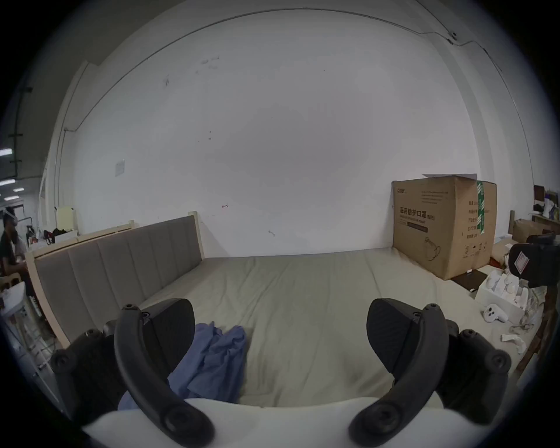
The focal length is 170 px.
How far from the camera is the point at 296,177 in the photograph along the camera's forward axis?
1.095m

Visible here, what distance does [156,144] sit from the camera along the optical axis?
115.2 cm

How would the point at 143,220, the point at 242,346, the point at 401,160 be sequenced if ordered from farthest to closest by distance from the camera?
the point at 143,220 → the point at 401,160 → the point at 242,346

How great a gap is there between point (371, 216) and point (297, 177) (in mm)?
599

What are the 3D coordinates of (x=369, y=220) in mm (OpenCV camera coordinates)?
(646, -30, 1091)

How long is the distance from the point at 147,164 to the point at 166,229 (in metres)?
0.918

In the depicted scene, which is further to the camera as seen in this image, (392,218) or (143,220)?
(143,220)

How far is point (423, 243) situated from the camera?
0.715 m

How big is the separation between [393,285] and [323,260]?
481mm

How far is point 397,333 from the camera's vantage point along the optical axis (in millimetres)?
51

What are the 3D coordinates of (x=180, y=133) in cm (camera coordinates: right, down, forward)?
(-85.7, -78.4, 111.6)

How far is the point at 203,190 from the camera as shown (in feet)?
3.866

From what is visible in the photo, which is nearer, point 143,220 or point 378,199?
point 378,199

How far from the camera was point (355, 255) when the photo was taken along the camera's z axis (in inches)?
40.06

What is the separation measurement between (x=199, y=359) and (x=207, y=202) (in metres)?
1.088

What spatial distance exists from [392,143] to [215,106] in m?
1.410

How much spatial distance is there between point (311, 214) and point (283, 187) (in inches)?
10.65

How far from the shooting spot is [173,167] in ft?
3.850

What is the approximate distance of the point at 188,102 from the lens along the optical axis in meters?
1.060

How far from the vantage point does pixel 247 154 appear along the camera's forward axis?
1.100 meters

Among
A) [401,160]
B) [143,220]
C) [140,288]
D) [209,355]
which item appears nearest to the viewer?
[209,355]

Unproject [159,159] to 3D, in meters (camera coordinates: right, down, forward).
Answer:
(-1.092, -0.591, 1.173)

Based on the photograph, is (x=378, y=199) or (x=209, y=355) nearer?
(x=209, y=355)
